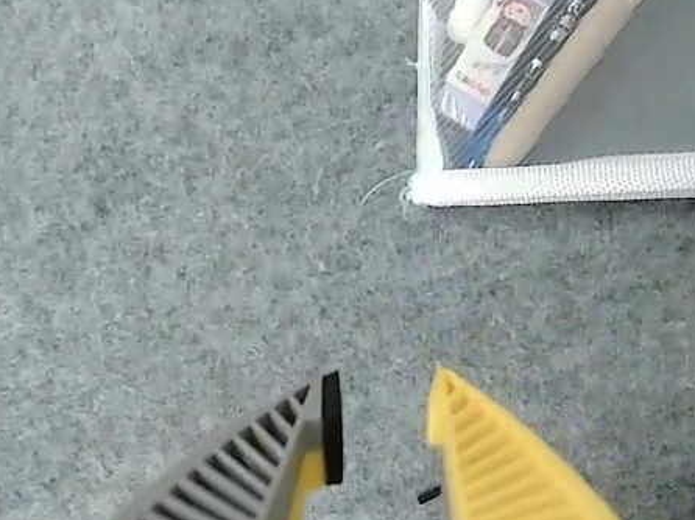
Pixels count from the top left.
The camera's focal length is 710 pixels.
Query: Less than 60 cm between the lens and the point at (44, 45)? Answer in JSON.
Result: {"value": true}
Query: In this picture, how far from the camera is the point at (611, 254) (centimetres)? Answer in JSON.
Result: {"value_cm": 24}
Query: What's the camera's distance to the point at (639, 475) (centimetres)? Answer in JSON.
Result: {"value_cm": 24}
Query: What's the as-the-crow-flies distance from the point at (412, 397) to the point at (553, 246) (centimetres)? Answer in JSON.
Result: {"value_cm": 7}
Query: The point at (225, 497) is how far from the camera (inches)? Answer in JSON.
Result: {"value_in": 4}
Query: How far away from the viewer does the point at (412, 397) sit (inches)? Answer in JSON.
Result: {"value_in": 10}
